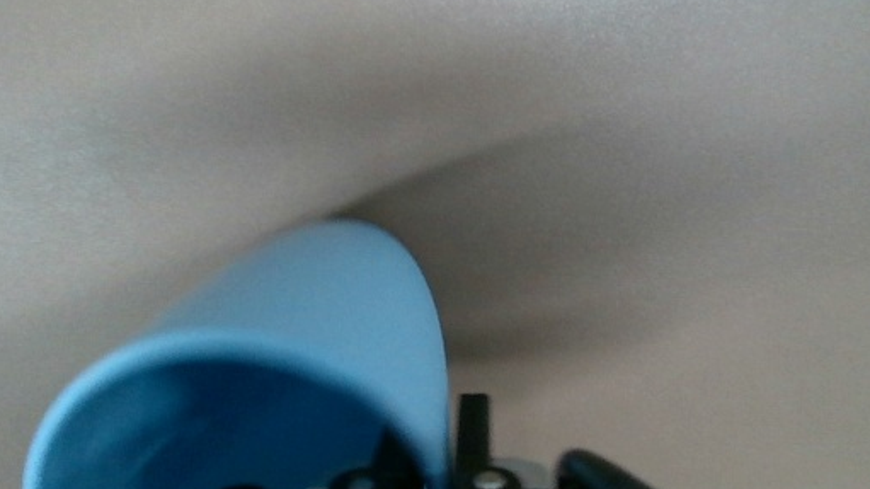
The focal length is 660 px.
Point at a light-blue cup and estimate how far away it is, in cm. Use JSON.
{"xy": [269, 382], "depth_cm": 19.9}
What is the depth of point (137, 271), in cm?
22.2
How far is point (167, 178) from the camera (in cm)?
21.5
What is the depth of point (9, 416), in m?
0.235
